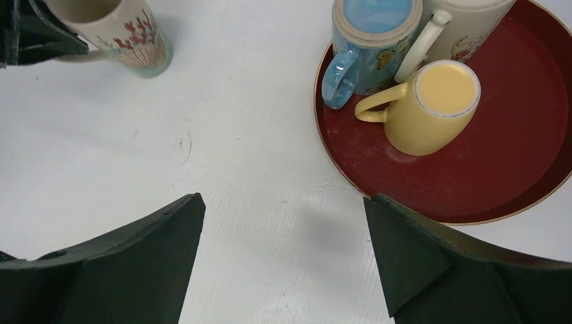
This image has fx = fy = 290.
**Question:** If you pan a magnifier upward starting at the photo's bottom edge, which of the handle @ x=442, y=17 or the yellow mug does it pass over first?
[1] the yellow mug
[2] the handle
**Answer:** 1

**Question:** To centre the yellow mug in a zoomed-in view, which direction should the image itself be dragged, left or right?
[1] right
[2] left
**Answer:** 2

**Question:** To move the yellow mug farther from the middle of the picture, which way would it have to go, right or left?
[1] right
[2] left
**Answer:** 1

